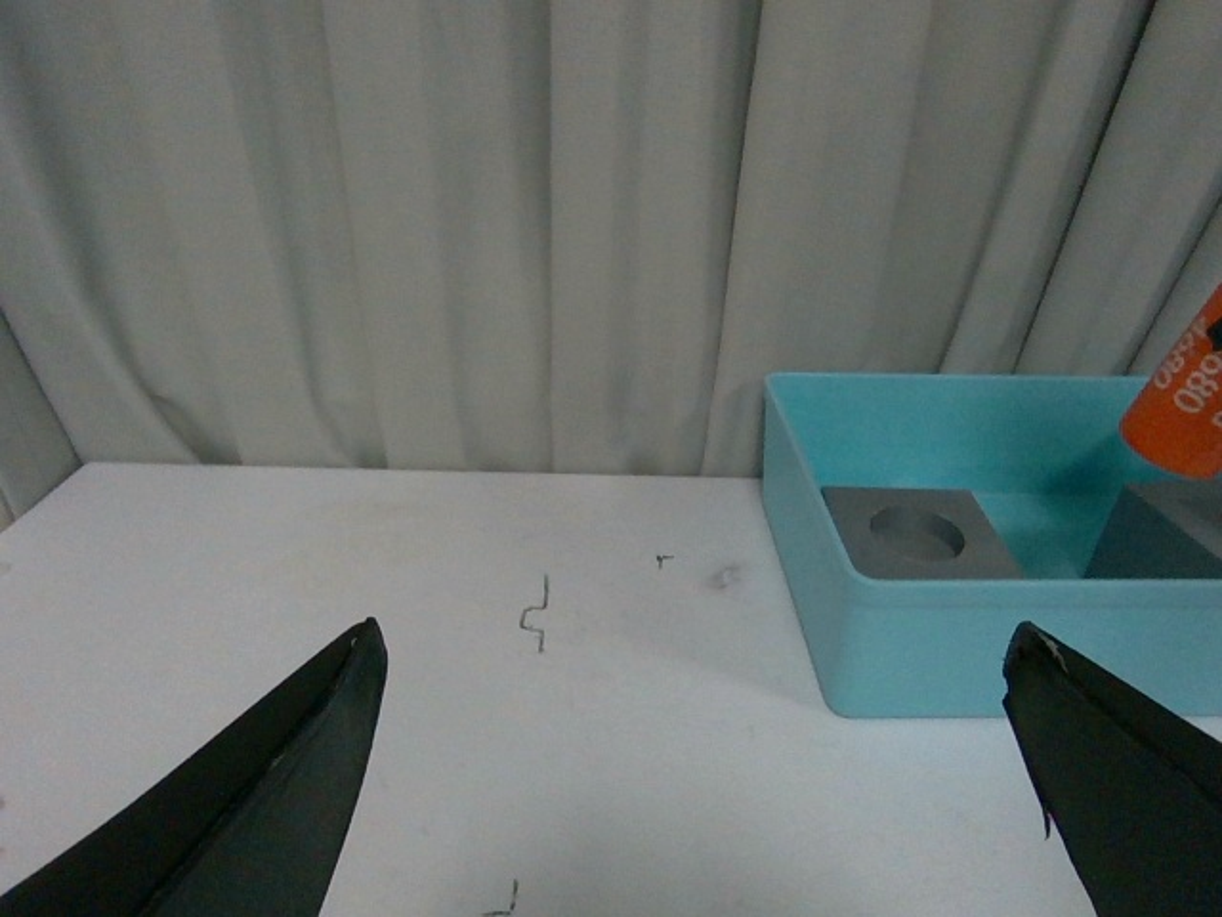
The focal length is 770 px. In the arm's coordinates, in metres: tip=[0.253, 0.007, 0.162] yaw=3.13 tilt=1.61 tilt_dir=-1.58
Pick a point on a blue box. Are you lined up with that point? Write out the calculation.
Blue box: at (902, 648)
Going straight down, the gripper lands: below the image
Offset right in the image ≈ 0.145 m
Offset up in the image ≈ 0.215 m
Image right, in the arm's axes = (cos(yaw), sin(yaw)) = (cos(3.13), sin(3.13)) = (-1.000, 0.012)
Image up, in the arm's axes = (-sin(yaw), cos(yaw)) = (-0.012, -1.000)
Move = offset right × image right + offset up × image up = 0.145 × (-1.000, 0.012) + 0.215 × (-0.012, -1.000) = (-0.148, -0.213) m
New position = tip + move = (0.253, 0.007) + (-0.148, -0.213) = (0.105, -0.206) m
Length of the move = √((-0.148)² + (-0.213)²) = 0.259 m
Lined up (within 0.02 m)? 0.259 ≥ 0.02, so no
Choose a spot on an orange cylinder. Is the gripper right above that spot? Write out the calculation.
Orange cylinder: at (1173, 421)
Going straight down, the gripper lands: below the image
Offset right in the image ≈ 0.257 m
Offset up in the image ≈ 0.242 m
Image right, in the arm's axes = (cos(yaw), sin(yaw)) = (cos(3.13), sin(3.13)) = (-1.000, 0.012)
Image up, in the arm's axes = (-sin(yaw), cos(yaw)) = (-0.012, -1.000)
Move = offset right × image right + offset up × image up = 0.257 × (-1.000, 0.012) + 0.242 × (-0.012, -1.000) = (-0.260, -0.239) m
New position = tip + move = (0.253, 0.007) + (-0.260, -0.239) = (-0.007, -0.232) m
Length of the move = √((-0.260)² + (-0.239)²) = 0.353 m
Lined up (within 0.02 m)? 0.353 ≥ 0.02, so no
